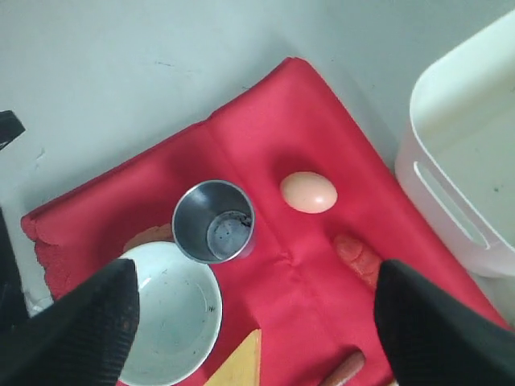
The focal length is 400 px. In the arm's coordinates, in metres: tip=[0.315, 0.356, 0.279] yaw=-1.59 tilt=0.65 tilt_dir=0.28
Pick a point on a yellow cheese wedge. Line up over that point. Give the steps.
Yellow cheese wedge: pixel (238, 370)
Going straight down, the gripper lands at: (314, 286)
Gap right in the image ≈ -0.069 m
Gap up in the image ≈ -0.073 m
Image right, in the arm's axes = (cos(yaw), sin(yaw)) = (cos(-1.59), sin(-1.59)) = (-0.019, -1.000)
Image up, in the arm's axes = (-sin(yaw), cos(yaw)) = (1.000, -0.019)
Move = gap right × image right + gap up × image up = -0.069 × (-0.019, -1.000) + (-0.073) × (1.000, -0.019) = (-0.072, 0.070) m
Target = tip + move = (0.315, 0.356) + (-0.072, 0.070) = (0.243, 0.426) m
Distance to move = √((-0.072)² + 0.070²) = 0.100 m
Lined up before moving (within 0.02 m)? 0.100 ≥ 0.02, so no
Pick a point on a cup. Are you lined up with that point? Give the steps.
Cup: pixel (213, 220)
Going straight down, the gripper lands at: (314, 286)
Gap right in the image ≈ -0.110 m
Gap up in the image ≈ 0.069 m
Image right, in the arm's axes = (cos(yaw), sin(yaw)) = (cos(-1.59), sin(-1.59)) = (-0.019, -1.000)
Image up, in the arm's axes = (-sin(yaw), cos(yaw)) = (1.000, -0.019)
Move = gap right × image right + gap up × image up = -0.110 × (-0.019, -1.000) + 0.069 × (1.000, -0.019) = (0.071, 0.109) m
Target = tip + move = (0.315, 0.356) + (0.071, 0.109) = (0.386, 0.465) m
Distance to move = √(0.071² + 0.109²) = 0.130 m
Lined up (within 0.02 m)? 0.130 ≥ 0.02, so no
